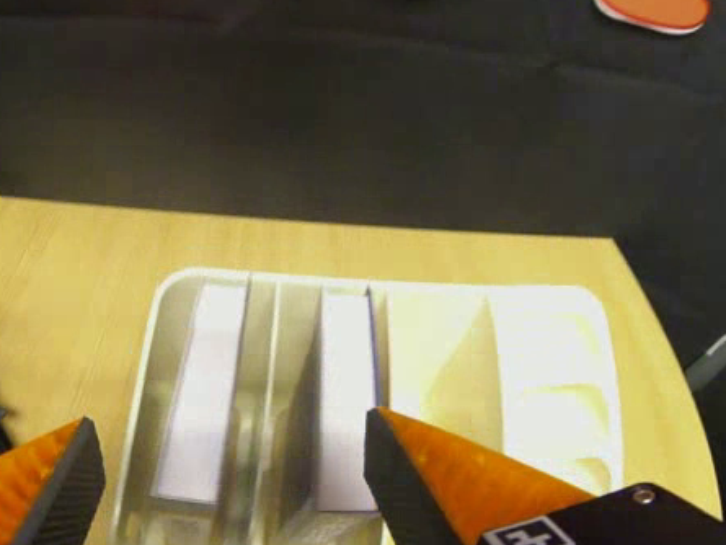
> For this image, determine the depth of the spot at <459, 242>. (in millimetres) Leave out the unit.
708
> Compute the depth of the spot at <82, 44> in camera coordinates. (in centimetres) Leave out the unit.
39.3
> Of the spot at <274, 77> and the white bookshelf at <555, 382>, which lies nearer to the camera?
white bookshelf at <555, 382>
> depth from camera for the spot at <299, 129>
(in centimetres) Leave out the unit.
52.9
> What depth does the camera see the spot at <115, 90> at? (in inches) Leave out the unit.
17.8
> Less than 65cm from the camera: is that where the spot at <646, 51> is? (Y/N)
Y.
